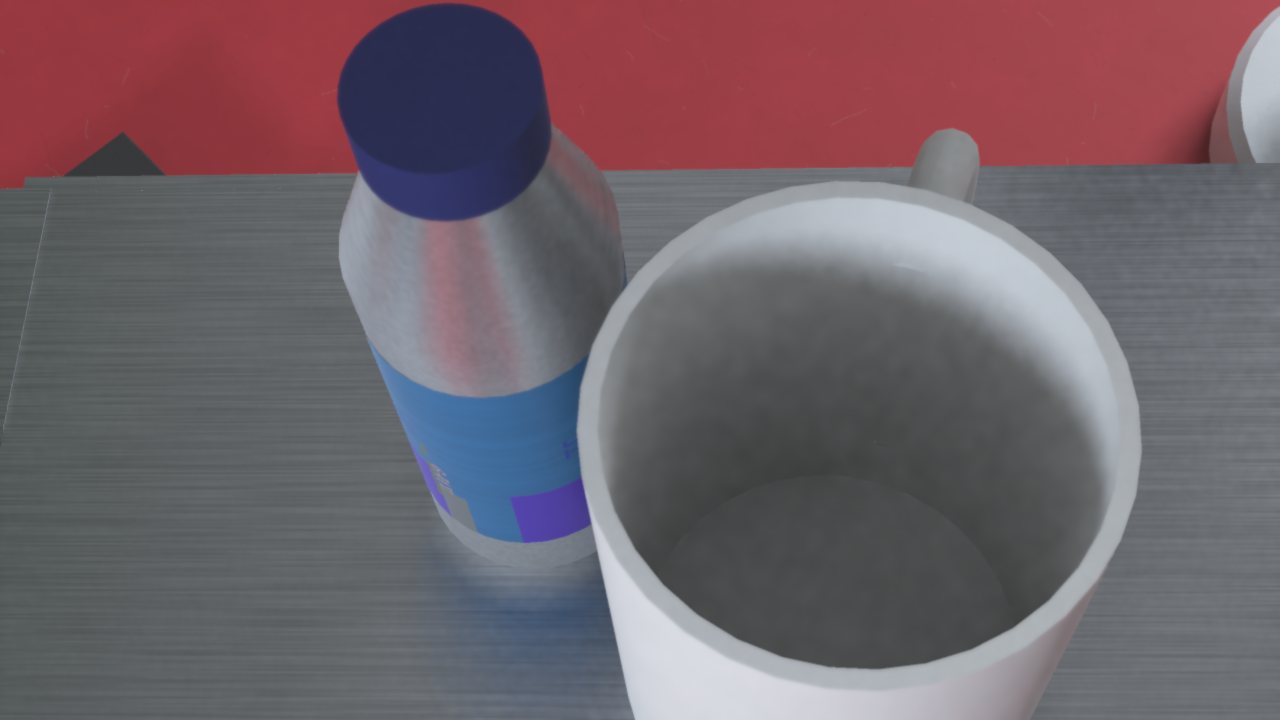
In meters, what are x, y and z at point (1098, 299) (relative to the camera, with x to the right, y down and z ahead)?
(0.100, -0.013, 0.394)

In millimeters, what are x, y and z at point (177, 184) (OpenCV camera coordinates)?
(-108, -41, 421)

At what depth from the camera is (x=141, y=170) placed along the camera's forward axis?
24.73 inches

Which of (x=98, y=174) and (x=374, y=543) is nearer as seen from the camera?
(x=374, y=543)

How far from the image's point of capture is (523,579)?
0.372 metres

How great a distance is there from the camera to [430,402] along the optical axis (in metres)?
0.307

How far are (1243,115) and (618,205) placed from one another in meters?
0.313

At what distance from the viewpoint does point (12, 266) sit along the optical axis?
413 mm

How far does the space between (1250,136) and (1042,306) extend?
0.389m

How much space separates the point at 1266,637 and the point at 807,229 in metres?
0.143

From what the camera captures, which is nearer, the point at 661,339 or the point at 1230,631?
the point at 661,339

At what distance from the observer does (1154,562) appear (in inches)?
14.43

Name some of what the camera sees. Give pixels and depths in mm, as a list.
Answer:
- bottle (478, 272): 276 mm

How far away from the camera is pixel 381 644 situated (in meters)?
0.367

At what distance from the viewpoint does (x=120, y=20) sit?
0.723 m

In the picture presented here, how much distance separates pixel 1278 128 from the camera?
2.065 ft

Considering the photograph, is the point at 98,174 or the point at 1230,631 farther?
the point at 98,174

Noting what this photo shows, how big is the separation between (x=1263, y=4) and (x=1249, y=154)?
0.101 metres
